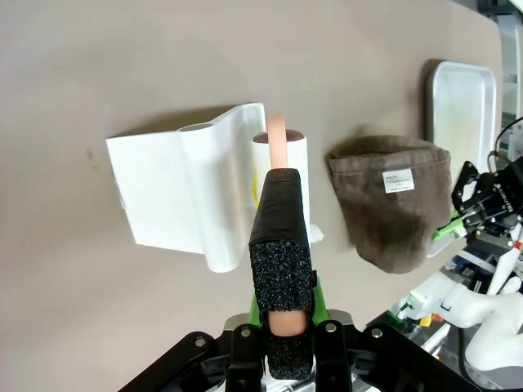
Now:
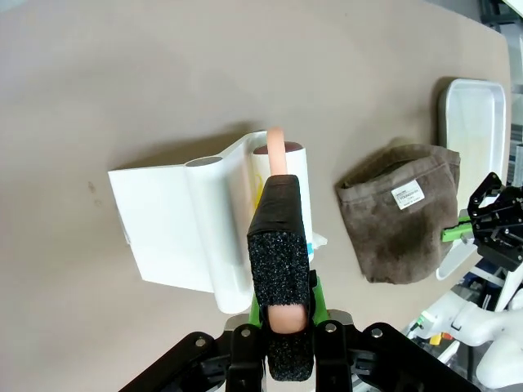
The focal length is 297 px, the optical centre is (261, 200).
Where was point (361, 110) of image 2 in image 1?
[348, 86]
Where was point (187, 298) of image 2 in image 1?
[179, 264]
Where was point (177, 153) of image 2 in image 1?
[171, 122]
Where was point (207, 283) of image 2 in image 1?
[198, 245]
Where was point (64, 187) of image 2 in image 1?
[63, 154]
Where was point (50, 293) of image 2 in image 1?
[47, 259]
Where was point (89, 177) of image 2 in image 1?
[87, 145]
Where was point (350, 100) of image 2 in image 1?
[337, 77]
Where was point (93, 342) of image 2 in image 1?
[88, 309]
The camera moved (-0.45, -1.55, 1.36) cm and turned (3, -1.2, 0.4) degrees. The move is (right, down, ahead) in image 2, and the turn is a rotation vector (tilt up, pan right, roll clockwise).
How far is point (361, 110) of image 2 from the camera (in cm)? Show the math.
Match in image 1: (348, 86)
Lens distortion: too large to triangulate
Estimated depth ≈ 31.3 cm
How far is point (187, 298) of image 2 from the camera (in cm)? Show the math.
Match in image 1: (179, 264)
Lens distortion: too large to triangulate
Estimated depth ≈ 27.8 cm
